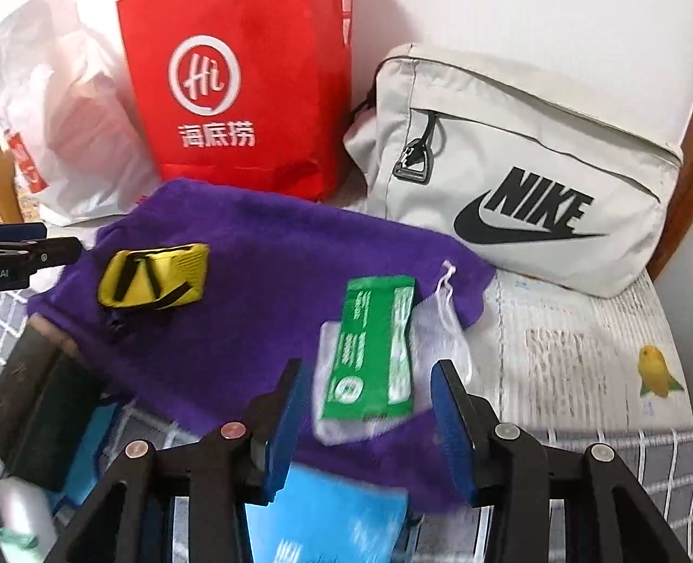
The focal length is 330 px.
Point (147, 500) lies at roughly 0.05 m from the camera.
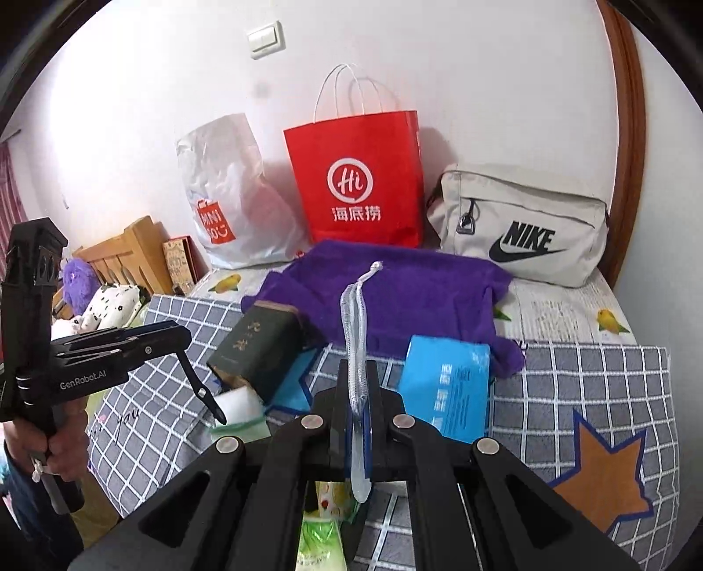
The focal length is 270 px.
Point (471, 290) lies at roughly 0.39 m from the camera.
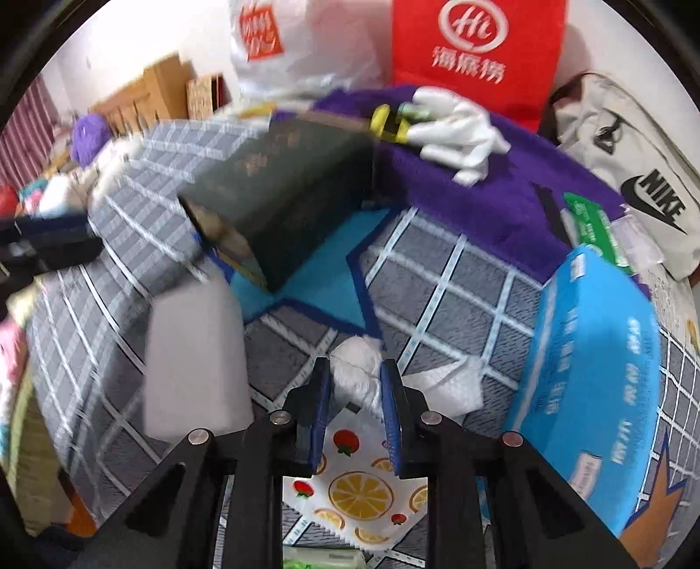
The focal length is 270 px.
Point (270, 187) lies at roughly 0.12 m from the camera.
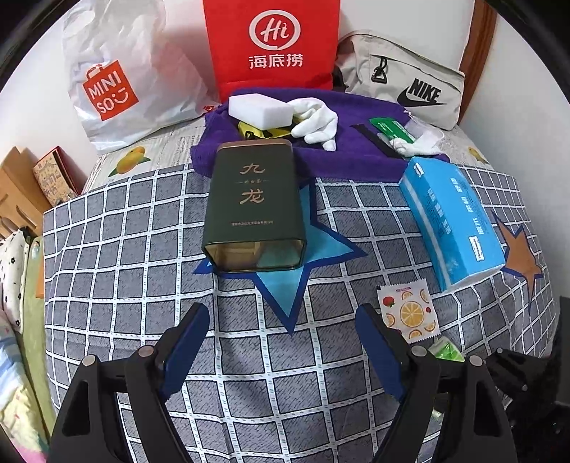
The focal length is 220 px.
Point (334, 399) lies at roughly 0.14 m from the camera.
